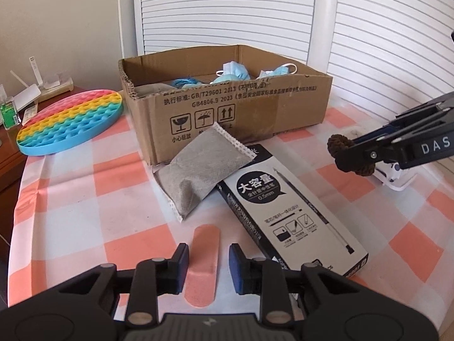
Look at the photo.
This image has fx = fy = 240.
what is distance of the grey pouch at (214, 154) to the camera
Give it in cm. 19.7 cm
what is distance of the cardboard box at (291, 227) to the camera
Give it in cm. 16.2 cm
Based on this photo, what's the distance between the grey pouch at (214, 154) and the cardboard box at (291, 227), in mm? 86 mm
